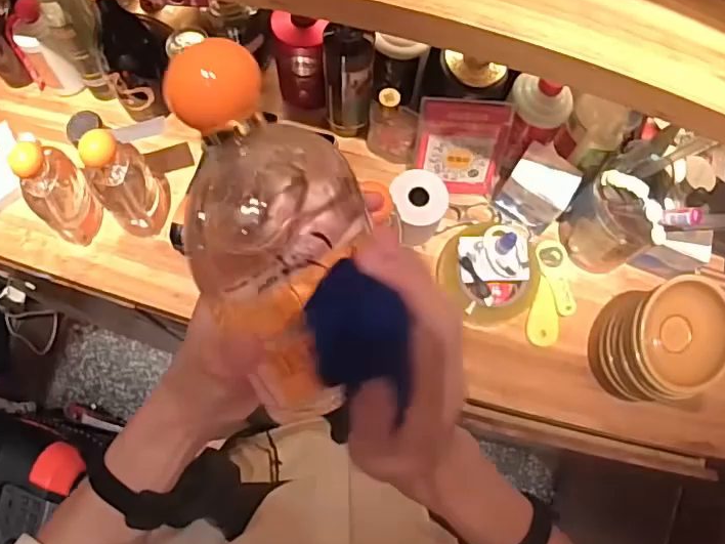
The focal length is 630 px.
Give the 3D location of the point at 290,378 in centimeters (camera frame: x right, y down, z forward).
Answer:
(-3.4, 5.1, 29.7)

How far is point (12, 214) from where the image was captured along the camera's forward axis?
77.5 cm

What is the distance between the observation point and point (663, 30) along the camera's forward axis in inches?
17.88

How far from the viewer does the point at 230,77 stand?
268mm

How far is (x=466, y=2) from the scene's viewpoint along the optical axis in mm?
448

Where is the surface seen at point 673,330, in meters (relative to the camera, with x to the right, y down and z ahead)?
(0.356, 0.066, 0.653)

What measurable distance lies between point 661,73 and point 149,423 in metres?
0.451

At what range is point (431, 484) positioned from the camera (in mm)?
363

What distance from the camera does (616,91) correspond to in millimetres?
463

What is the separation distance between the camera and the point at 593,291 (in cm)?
79.2

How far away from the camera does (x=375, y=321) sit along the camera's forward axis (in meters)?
0.279

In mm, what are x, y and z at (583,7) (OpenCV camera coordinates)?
(181, -212, 452)

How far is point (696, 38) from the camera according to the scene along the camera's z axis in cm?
45.7
